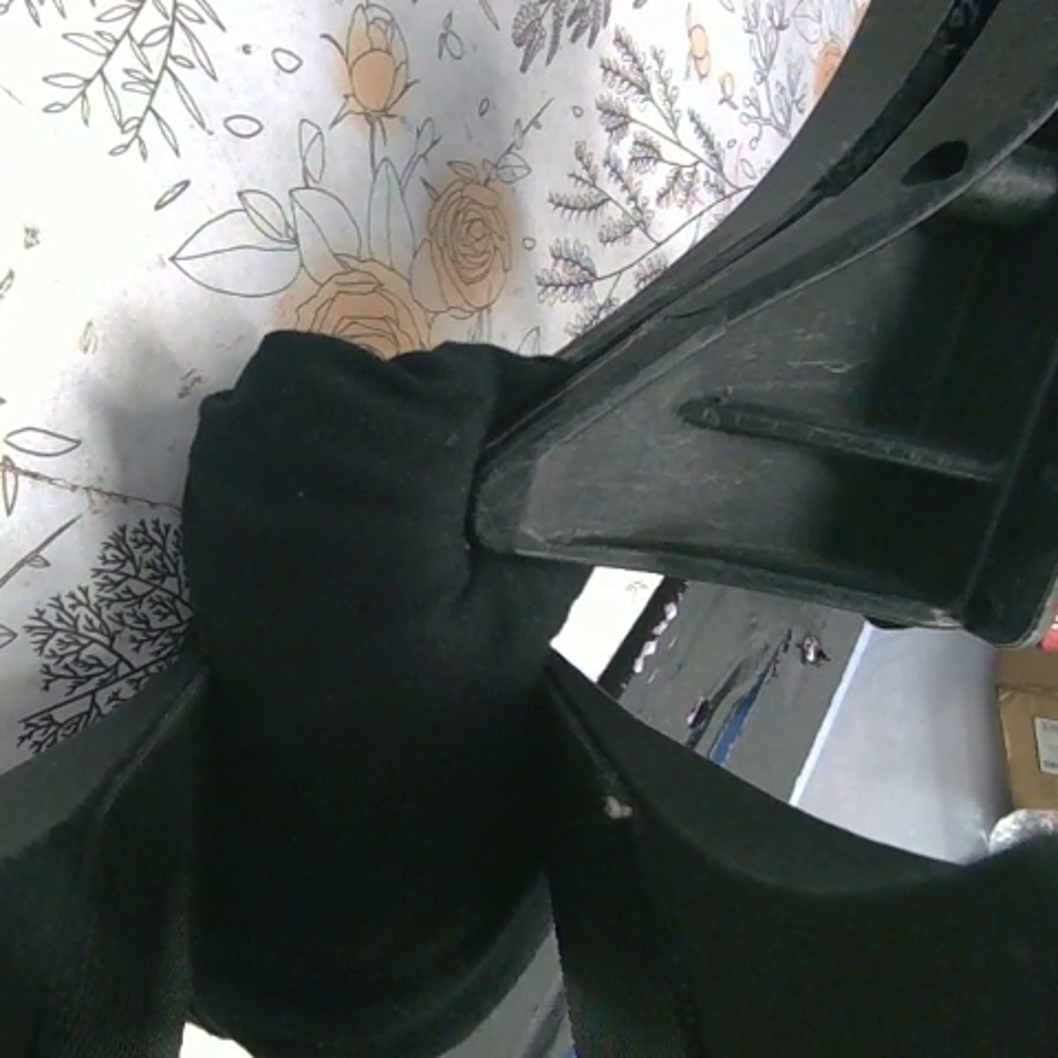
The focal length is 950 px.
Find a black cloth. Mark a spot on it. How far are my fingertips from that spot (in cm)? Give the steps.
Where the fingertips would meet: at (379, 658), depth ~ 14.9 cm
Black cloth: at (371, 629), depth ~ 12.1 cm
Forward = object depth - fingertip depth = 12.1 - 14.9 = -2.8 cm
Right of the fingertips ~ -0.1 cm
Down from the fingertips ~ -0.7 cm
Straight-line distance = sqrt(forward**2 + right**2 + down**2) = sqrt((-2.8)**2 + (-0.1)**2 + (-0.7)**2) = 2.9 cm
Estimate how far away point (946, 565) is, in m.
0.143
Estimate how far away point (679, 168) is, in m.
0.256
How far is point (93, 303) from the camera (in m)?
0.134
